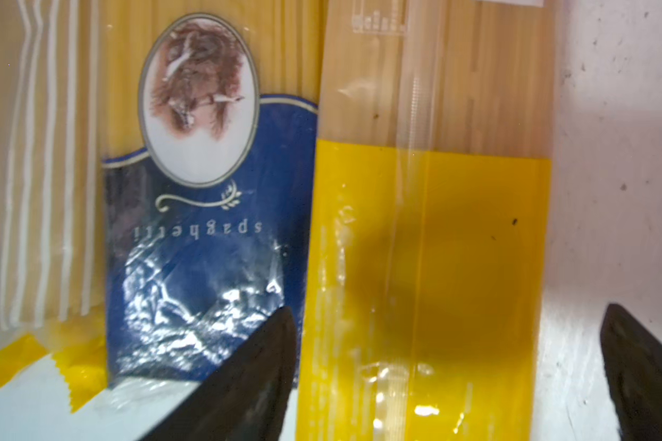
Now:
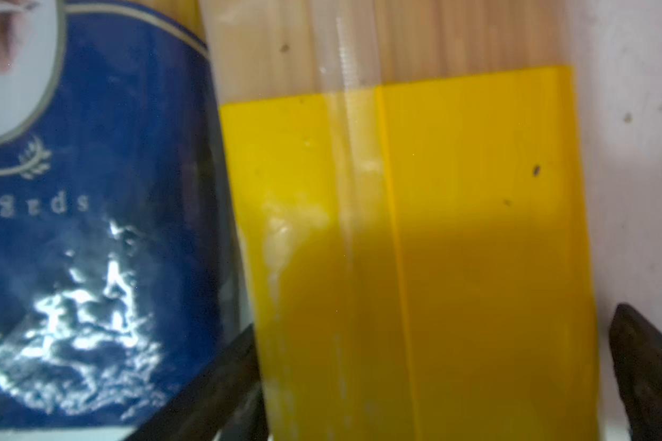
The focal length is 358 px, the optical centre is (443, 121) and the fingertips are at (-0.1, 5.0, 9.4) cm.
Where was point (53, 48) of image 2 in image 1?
[249, 125]
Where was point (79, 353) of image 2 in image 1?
[246, 329]
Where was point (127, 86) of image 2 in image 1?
[291, 151]
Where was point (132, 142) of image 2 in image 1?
[291, 188]
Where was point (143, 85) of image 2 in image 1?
[301, 150]
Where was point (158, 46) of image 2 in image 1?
[312, 125]
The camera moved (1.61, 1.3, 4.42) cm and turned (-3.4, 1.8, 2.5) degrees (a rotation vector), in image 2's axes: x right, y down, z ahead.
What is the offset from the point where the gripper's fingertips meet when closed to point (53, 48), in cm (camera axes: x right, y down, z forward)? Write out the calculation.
Match in image 1: (249, 125)
Lens distortion: small
Corrected for the turn = (249, 125) rotated by (3.4, -1.8, -2.5) degrees = (234, 112)
Parallax in x = 234 - 53 = 181 px
Pixels from centre = 234 - 443 = -209 px
Depth = (focal length * move right - pixels from centre * move ahead) / parallax = (358 * 1.61 - (-209) * 4.42) / 181 = (576.38 - (-923.78)) / 181 = 1500.16 / 181 = 8.3 cm
Right of the camera = (x - centre x) * depth / focal length = (53 - 443) * 8.3 / 358 = -9.0 cm
Down from the camera = (y - centre y) * depth / focal length = (48 - 121) * 8.3 / 358 = -1.7 cm
Offset = (right, down, depth) - fingertips = (-9.0, -1.7, 8.3) - (-0.1, 5.0, 9.4) = (-8.9, -6.7, -1.1) cm
Would closing now pinch that exact spot? no
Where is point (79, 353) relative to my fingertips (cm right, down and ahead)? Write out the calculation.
Match in image 1: (246, 329)
Lens distortion: small
Corrected for the turn = (246, 329) rotated by (3.4, -1.8, -2.5) degrees = (247, 313)
Parallax in x = 247 - 79 = 168 px
Pixels from centre = 247 - 443 = -196 px
Depth = (focal length * move right - pixels from centre * move ahead) / parallax = (358 * 1.61 - (-196) * 4.42) / 168 = (576.38 - (-866.32)) / 168 = 1442.7 / 168 = 8.6 cm
Right of the camera ~ -8.7 cm
Down from the camera ~ 5.2 cm
Offset = (right, down, depth) - fingertips = (-8.7, 5.2, 8.6) - (-0.1, 5.0, 9.4) = (-8.6, 0.2, -0.8) cm
Would closing now pinch that exact spot? no
